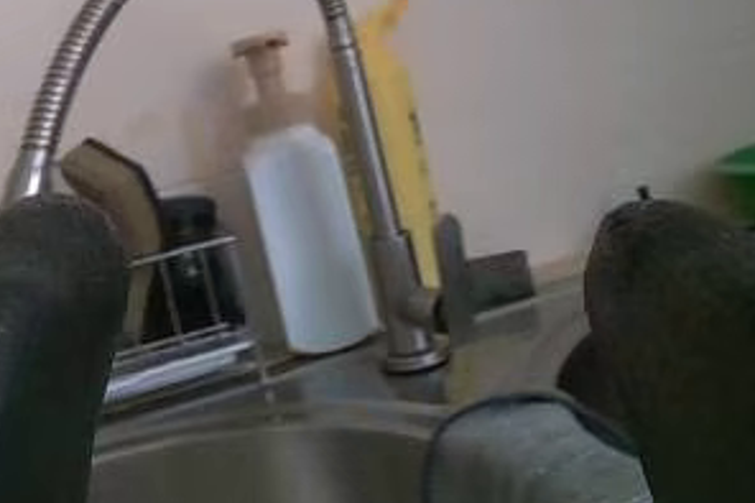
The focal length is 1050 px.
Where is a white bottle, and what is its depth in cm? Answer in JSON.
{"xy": [294, 167], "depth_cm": 61.3}
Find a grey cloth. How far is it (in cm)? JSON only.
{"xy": [526, 491], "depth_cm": 40.1}
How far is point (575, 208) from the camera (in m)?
0.736
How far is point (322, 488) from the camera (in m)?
0.518
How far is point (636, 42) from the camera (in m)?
0.769
